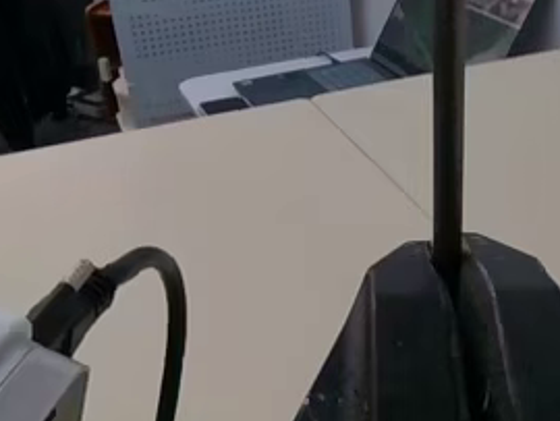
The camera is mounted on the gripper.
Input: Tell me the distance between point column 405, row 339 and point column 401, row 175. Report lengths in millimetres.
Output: 622
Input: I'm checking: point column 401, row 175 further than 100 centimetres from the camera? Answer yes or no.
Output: no
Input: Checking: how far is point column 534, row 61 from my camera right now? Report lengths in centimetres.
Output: 90.3
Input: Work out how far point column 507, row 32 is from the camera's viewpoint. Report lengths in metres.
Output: 1.140
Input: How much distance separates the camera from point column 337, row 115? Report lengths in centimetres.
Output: 81.6
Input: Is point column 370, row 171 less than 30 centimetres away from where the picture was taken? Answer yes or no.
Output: no
